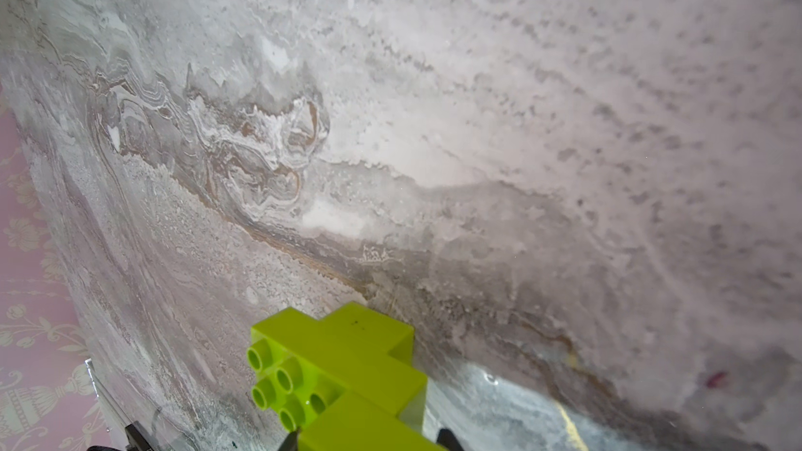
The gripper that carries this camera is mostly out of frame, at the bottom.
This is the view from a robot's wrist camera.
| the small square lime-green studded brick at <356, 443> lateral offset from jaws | left 0.1 in |
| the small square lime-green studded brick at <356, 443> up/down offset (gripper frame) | up 0.7 in |
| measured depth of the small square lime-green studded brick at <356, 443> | 3.0 in |
